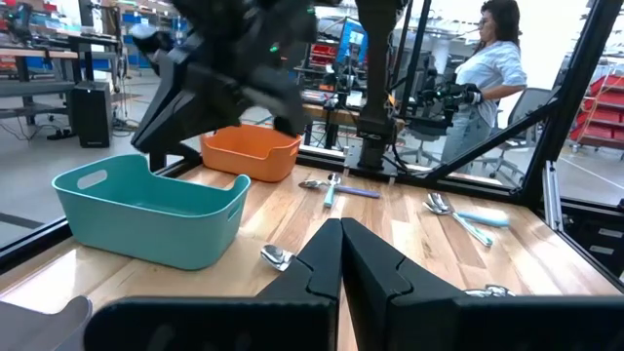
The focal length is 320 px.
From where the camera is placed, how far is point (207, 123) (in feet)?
0.87

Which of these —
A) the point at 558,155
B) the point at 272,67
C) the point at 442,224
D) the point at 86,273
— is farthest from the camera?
the point at 558,155

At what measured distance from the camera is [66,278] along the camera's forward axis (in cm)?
32.5

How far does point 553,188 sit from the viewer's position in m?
0.66

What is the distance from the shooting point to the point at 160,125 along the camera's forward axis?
24.2 centimetres

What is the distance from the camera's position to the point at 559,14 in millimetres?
3491

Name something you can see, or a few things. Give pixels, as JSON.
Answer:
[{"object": "person", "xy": [487, 67]}]

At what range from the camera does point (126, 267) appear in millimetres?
353

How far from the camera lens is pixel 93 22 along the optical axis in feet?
11.77

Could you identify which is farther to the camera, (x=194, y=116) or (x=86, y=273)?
(x=86, y=273)

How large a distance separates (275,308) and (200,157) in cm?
67.8

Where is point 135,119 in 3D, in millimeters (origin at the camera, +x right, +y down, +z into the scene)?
(-2084, -692, 3654)

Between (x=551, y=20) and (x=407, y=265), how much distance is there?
4.73 m

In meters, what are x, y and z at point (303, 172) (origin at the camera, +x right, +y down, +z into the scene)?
(-0.024, -0.016, 0.723)

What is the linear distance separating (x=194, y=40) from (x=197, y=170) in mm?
422

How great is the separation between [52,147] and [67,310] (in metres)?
3.59

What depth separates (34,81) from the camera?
3.18 metres

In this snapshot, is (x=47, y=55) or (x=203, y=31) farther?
(x=47, y=55)
